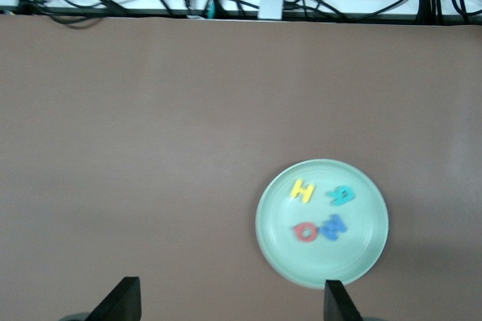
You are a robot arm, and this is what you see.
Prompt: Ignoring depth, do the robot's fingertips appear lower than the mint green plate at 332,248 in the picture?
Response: Yes.

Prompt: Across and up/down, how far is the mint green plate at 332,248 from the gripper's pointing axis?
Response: It's 5.4 inches right and 3.2 inches down in the gripper's frame.

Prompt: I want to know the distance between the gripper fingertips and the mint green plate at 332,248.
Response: I'd put it at 14.5 inches.

